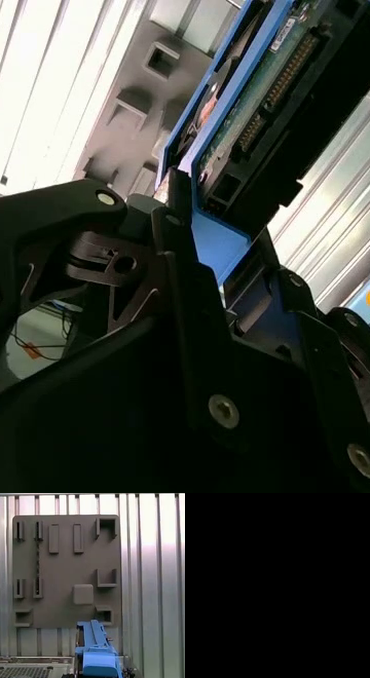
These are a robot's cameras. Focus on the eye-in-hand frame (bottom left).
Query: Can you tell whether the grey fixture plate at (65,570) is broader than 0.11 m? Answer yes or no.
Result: yes
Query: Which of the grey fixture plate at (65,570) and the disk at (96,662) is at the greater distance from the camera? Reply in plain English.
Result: Of the grey fixture plate at (65,570) and the disk at (96,662), the one with the larger depth is the grey fixture plate.
